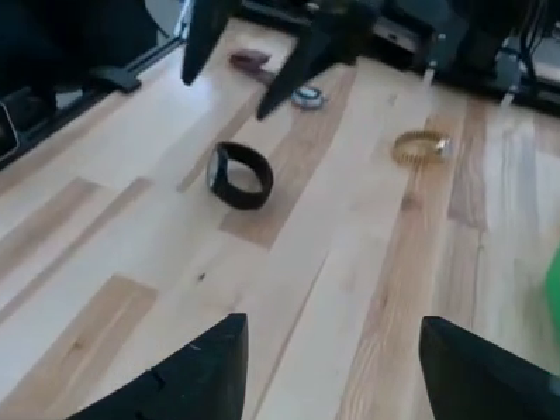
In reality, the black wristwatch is 0.057 metres wide.
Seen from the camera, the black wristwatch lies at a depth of 0.377 metres.
